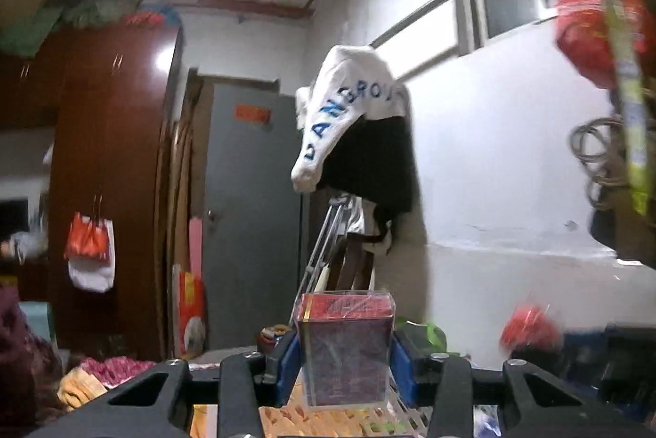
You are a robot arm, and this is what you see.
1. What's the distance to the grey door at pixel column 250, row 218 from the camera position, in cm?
It's roughly 257.0 centimeters from the lens.
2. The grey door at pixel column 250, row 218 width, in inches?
29.6 inches
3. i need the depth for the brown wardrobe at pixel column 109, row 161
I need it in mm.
Around 1800 millimeters.
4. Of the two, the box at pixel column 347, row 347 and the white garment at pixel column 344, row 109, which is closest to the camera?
The nearer one is the box.
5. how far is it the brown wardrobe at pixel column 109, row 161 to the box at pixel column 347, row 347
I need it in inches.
Roughly 91.6 inches.
